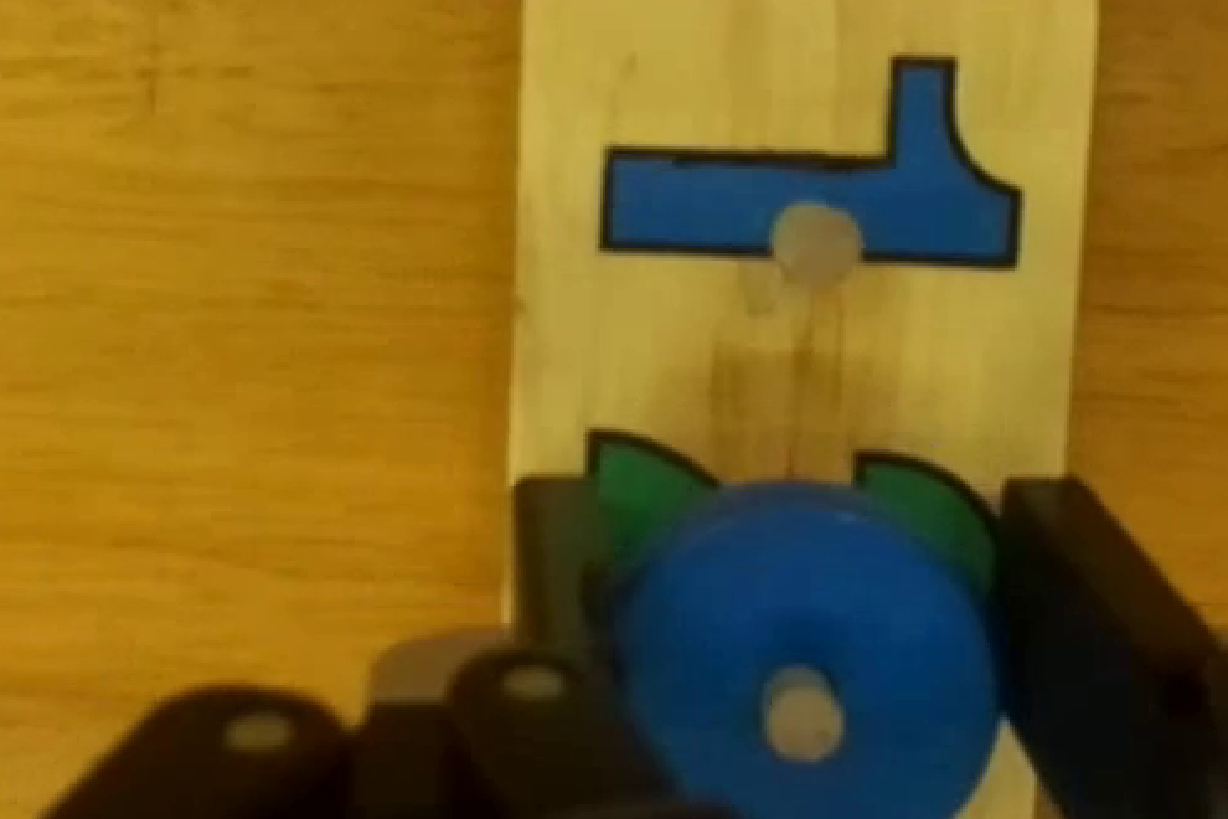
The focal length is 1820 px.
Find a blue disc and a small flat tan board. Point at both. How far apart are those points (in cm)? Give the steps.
Blue disc: at (802, 574), depth ~ 15.7 cm
Small flat tan board: at (641, 351), depth ~ 18.2 cm
Offset in the image plane ~ 2.3 cm
Depth offset = 18.2 - 15.7 = 2.5 cm
Straight-line distance = sqrt(offset in the image plane**2 + depth offset**2) = sqrt(2.3**2 + 2.5**2) = 3.4 cm
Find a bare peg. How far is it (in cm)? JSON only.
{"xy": [819, 246], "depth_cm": 17.9}
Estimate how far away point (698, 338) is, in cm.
18.1
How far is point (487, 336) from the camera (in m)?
0.188
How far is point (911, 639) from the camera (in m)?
0.157
